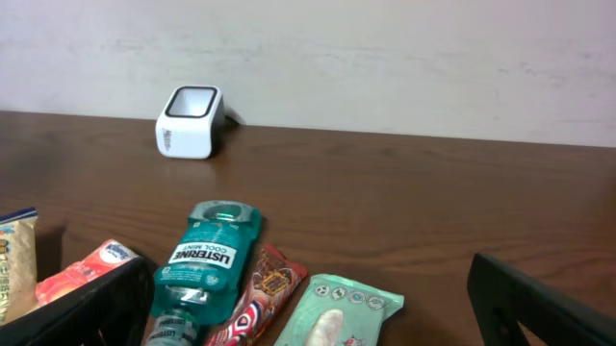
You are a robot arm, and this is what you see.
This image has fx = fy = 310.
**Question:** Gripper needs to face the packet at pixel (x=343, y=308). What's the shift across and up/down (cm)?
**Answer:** The offset is 2.8 centimeters right and 11.9 centimeters down.

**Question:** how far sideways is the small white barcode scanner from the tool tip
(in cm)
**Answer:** About 17.7 centimeters left.

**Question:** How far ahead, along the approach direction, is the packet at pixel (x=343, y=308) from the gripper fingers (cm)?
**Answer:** 9.7 centimeters or so.

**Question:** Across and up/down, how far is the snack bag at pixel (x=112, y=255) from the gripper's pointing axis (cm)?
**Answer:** In gripper coordinates, pointing the fingers straight at the snack bag at pixel (x=112, y=255) calls for a shift of 17.5 centimeters left and 11.4 centimeters down.

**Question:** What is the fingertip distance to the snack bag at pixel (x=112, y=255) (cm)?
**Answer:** The snack bag at pixel (x=112, y=255) is 25.7 centimeters away.

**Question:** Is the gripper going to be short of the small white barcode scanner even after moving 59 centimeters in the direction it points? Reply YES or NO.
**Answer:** NO

